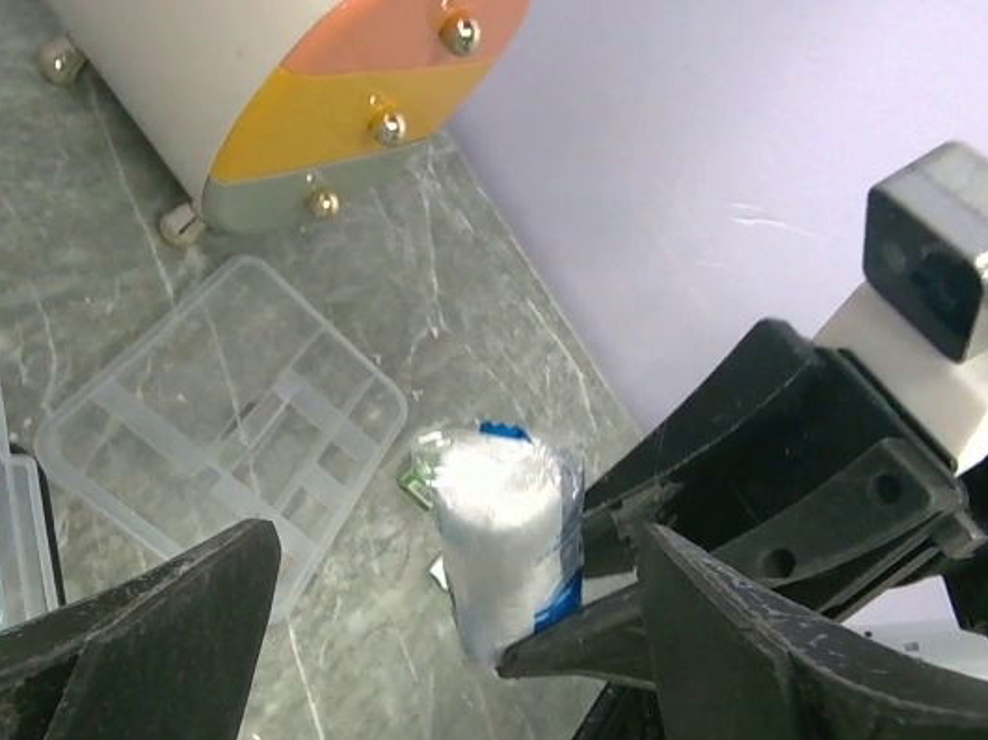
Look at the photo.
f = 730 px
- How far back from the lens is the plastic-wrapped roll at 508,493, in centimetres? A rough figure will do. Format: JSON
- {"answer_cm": 16}
